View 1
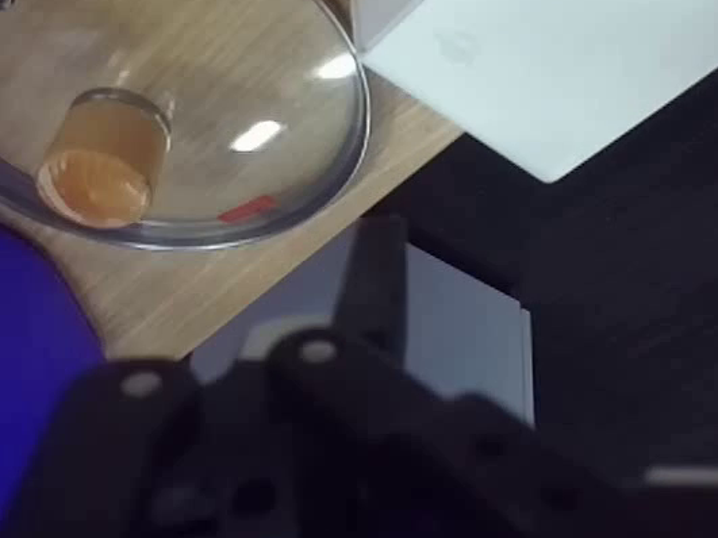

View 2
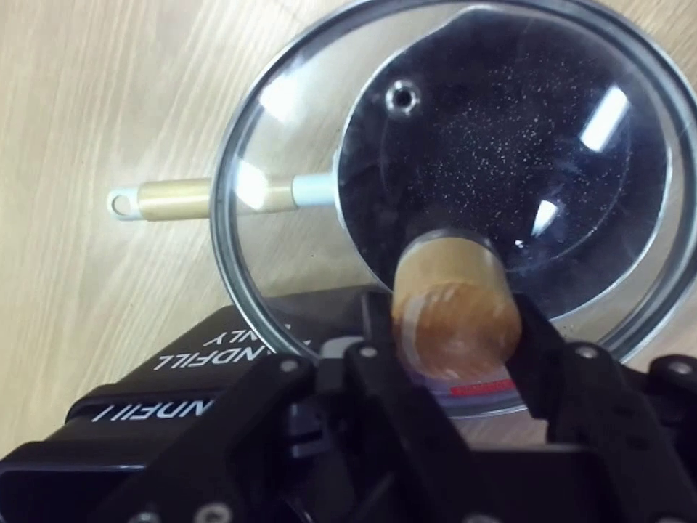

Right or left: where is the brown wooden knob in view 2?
Right.
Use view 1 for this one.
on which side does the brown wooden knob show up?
Left.
